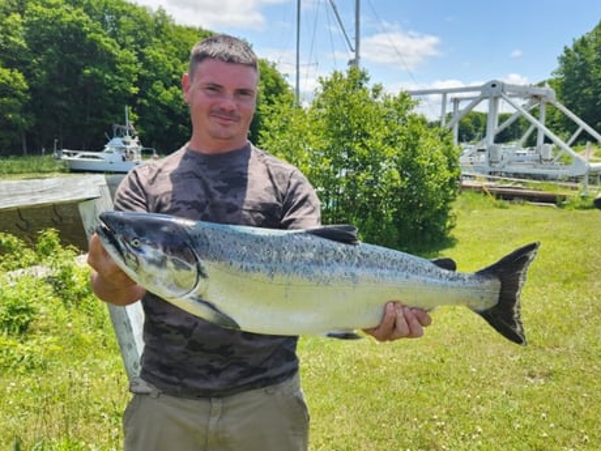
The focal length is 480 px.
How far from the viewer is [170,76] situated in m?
70.0

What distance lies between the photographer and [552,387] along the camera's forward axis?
5722 millimetres

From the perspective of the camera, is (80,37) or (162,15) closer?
(80,37)

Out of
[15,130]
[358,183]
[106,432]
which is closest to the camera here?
[106,432]

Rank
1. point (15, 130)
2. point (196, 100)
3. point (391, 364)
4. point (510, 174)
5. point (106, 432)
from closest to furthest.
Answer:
point (196, 100) → point (106, 432) → point (391, 364) → point (510, 174) → point (15, 130)

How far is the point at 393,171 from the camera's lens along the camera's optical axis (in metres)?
14.0

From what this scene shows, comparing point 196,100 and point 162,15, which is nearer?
point 196,100

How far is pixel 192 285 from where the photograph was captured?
2.09 metres

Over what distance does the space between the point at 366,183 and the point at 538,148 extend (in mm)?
25206

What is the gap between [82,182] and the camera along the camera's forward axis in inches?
147

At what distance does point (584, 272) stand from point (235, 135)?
10512 mm

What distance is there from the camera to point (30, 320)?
24.1 feet

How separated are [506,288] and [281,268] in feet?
4.50

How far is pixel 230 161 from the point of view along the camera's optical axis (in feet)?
8.57

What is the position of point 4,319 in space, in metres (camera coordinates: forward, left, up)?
(7.12, 4.16, -1.33)

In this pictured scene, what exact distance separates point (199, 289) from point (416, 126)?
13.9 meters

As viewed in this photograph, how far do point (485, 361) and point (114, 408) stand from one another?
4745mm

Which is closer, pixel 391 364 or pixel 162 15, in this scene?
pixel 391 364

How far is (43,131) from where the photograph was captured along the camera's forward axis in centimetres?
5818

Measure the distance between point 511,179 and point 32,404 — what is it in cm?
2987

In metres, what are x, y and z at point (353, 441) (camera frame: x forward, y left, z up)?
(4.91, -0.55, -2.22)

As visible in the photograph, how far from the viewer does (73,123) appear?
59.7 meters

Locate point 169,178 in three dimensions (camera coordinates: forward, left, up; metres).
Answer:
(2.59, 0.69, 0.25)
